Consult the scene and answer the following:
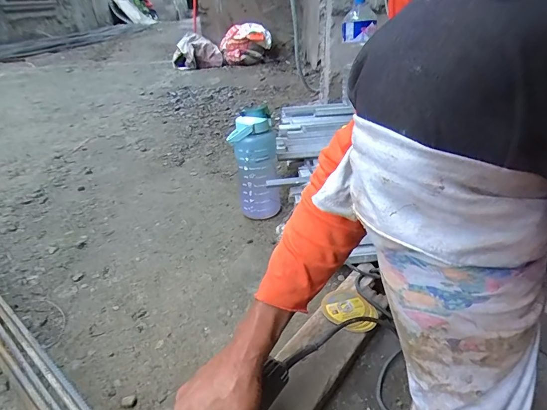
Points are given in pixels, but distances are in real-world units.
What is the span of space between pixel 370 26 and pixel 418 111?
3.472 ft

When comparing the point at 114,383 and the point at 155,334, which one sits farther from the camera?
the point at 155,334

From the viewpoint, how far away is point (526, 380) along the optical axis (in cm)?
31.9

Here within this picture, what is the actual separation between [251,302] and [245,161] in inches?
14.25

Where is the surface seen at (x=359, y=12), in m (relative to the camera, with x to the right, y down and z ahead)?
(0.256, -0.574, 1.076)

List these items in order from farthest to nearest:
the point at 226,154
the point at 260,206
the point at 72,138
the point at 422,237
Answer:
the point at 72,138
the point at 226,154
the point at 260,206
the point at 422,237

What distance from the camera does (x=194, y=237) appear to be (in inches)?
37.28

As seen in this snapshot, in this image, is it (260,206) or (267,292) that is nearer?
(267,292)

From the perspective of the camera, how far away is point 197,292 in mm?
750

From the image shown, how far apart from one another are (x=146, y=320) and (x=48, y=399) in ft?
0.664

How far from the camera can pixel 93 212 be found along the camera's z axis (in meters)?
1.115

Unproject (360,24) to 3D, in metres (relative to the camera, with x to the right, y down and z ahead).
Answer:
(0.261, -0.543, 1.085)

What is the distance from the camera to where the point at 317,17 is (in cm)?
232.2

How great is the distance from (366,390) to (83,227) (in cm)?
87.6

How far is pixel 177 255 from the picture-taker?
2.901 ft

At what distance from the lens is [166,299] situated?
749 millimetres

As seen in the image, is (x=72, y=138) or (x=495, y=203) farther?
(x=72, y=138)

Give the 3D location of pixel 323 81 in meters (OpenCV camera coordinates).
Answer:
(0.202, -0.498, 1.462)

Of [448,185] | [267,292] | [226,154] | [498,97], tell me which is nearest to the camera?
[498,97]

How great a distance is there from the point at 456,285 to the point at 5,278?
39.08 inches

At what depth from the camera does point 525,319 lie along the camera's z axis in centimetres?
25.6

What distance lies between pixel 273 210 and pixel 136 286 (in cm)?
39.4

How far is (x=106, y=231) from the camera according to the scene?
3.361ft
